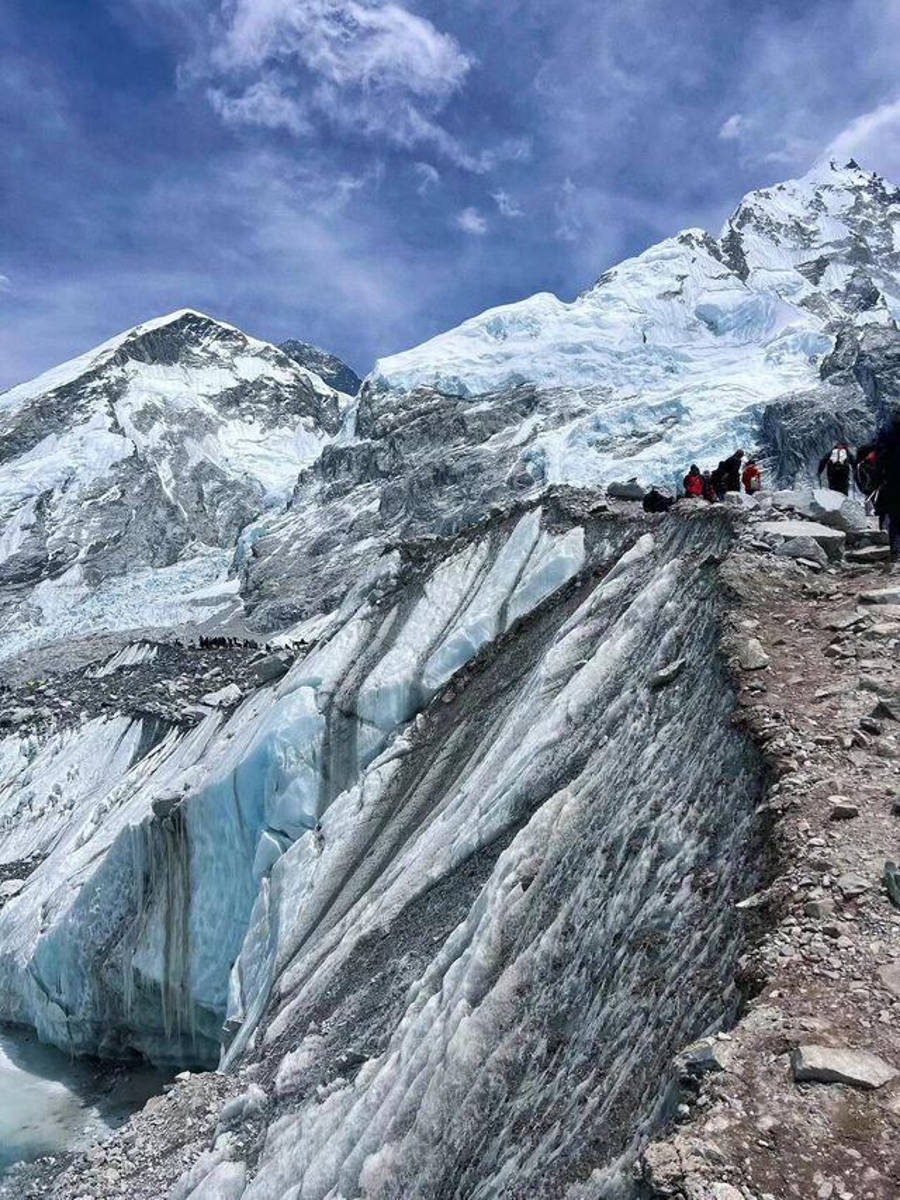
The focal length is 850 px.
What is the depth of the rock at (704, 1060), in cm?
402.7
